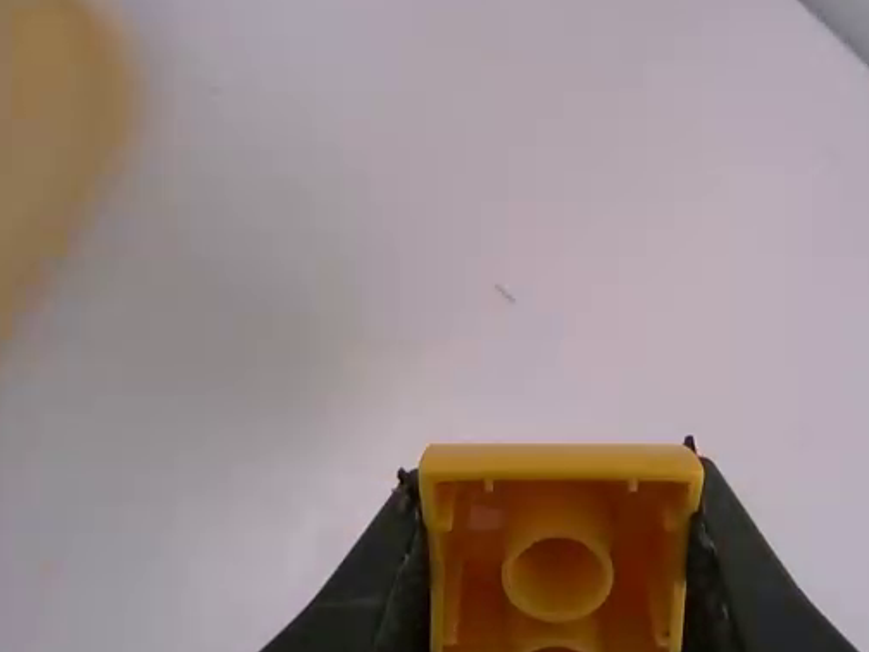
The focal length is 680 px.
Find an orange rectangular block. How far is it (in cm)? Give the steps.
Position in the image: (556, 540)
Edges: (430, 557), (685, 557)
Size in pixels = 685 - 430 = 255 px
True size ≈ 2.9 cm
Distance = focal length · true size / size in pixels = 680 · 2.9 / 255 = 7.7 cm
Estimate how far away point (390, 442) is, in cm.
20.8
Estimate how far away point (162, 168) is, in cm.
18.4
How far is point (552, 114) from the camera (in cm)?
23.9
